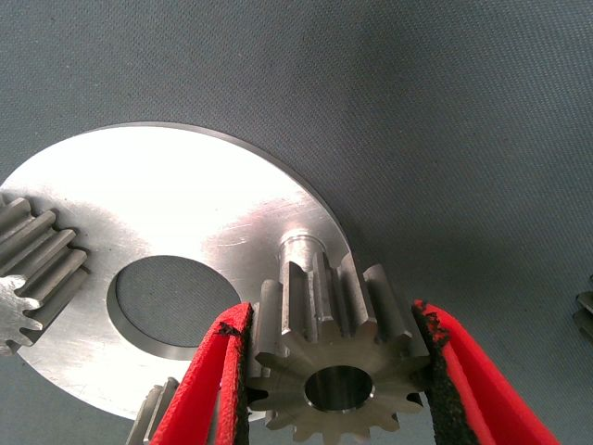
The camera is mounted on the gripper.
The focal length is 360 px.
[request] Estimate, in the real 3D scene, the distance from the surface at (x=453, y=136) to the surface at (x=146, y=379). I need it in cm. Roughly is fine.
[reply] Looks like 16 cm.
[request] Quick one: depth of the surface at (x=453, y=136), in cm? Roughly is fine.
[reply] Around 12 cm.
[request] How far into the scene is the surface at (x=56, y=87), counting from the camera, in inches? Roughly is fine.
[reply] 4 in or so.
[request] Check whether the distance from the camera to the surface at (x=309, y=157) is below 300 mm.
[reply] yes
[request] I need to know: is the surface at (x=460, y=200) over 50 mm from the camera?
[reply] yes
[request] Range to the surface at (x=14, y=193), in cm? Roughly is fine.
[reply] I'd say 11 cm.
